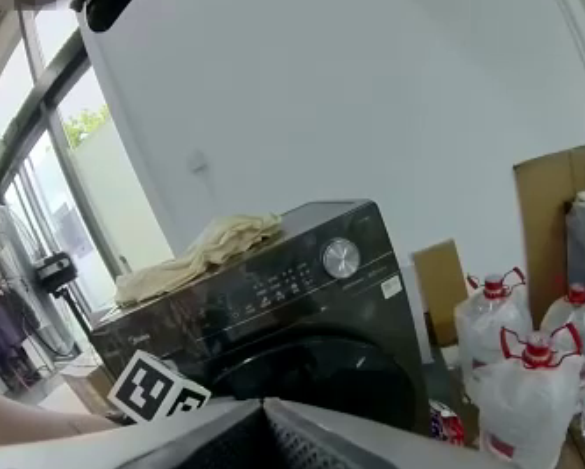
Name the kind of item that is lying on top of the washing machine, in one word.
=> Cloth
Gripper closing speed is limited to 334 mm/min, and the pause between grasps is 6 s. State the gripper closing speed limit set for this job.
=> The gripper closing speed is limited to 334 mm/min.
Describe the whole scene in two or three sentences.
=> A dark front-loading washing machine with a silver dial stands against a white wall, with a beige cloth draped on top. Large clear plastic bottles with red caps and handles and some cardboard are on the right, and tall windows are on the left. A gripper shows at the bottom edge, near a white block with black square markers.
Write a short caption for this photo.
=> Dark washing machine against a white wall
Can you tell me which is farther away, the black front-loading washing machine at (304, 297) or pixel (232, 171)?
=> pixel (232, 171)
